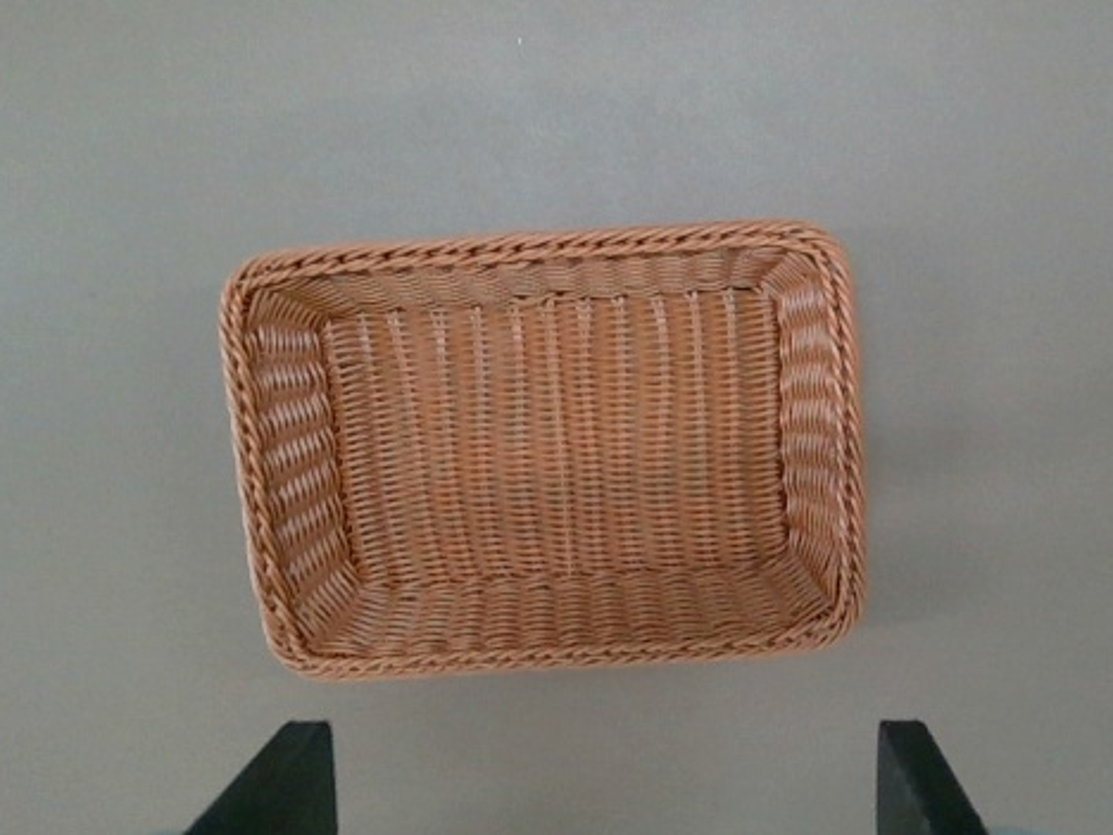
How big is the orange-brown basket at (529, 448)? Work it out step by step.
Real size ≈ 33.9 cm
Edge pixels: (239, 467), (858, 432)
Size in the image = √((858 − 239)² + (467 − 432)²) = 620 px
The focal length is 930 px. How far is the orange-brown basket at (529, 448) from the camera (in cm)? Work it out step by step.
Depth = focal length × real size / size in the image = 930 × 33.9 / 620 = 50.9 cm
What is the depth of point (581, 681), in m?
0.586
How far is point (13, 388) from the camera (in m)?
0.553
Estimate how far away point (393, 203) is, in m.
0.542
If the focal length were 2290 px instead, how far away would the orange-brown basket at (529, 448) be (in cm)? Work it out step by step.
Depth = focal length × real size / size in the image = 2290 × 33.9 / 620 = 125.2 cm
